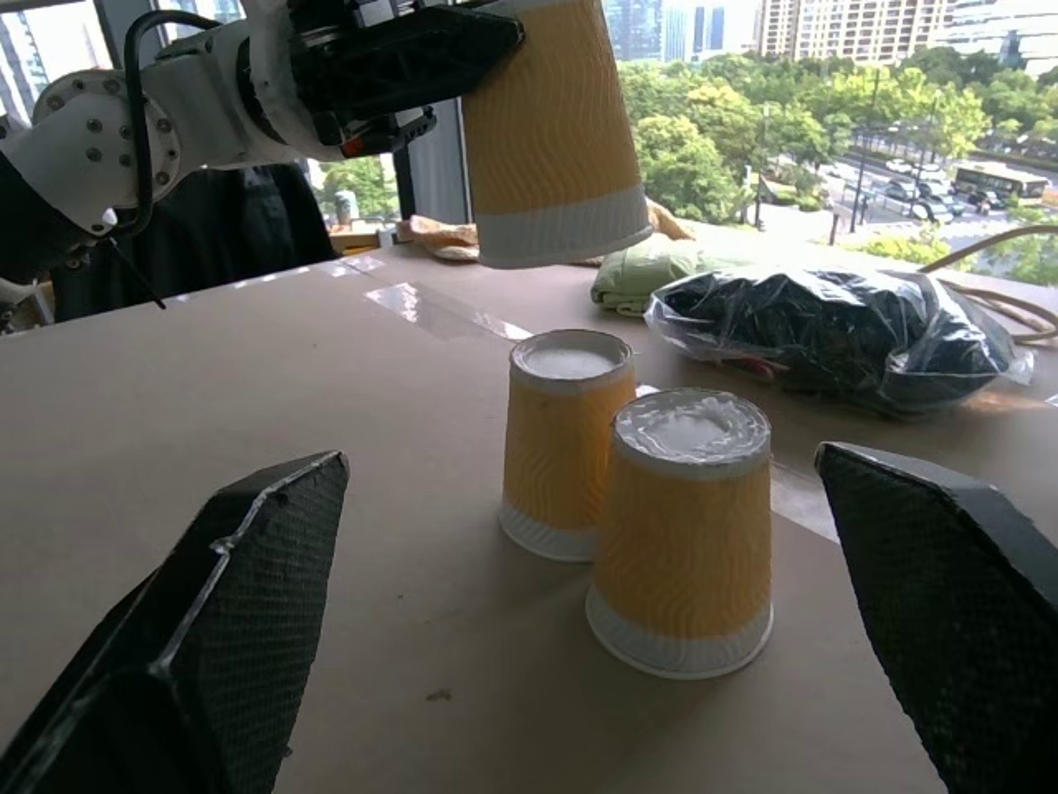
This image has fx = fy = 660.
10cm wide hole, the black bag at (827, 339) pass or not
Yes.

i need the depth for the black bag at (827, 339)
About 372mm.

